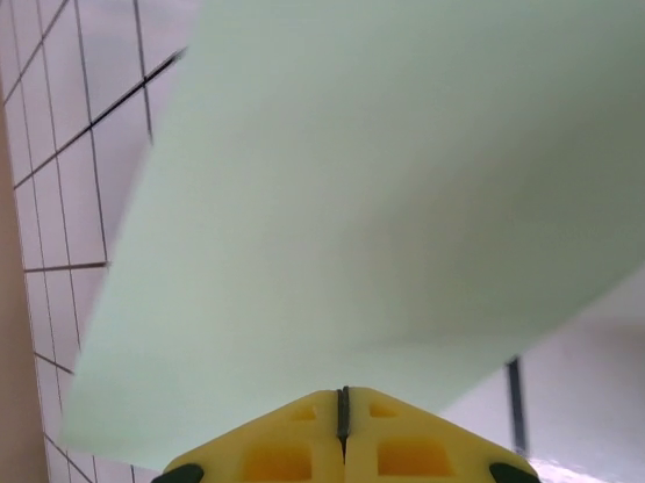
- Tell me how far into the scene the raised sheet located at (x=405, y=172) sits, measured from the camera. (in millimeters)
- roughly 135 mm
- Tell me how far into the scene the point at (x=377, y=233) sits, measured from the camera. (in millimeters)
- roughly 145 mm
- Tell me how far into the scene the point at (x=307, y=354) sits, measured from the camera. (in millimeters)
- roughly 178 mm
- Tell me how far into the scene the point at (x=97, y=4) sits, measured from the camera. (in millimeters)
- roughly 303 mm
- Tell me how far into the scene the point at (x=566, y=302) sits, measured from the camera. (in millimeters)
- roughly 103 mm
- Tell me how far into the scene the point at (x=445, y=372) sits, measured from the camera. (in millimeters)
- roughly 129 mm
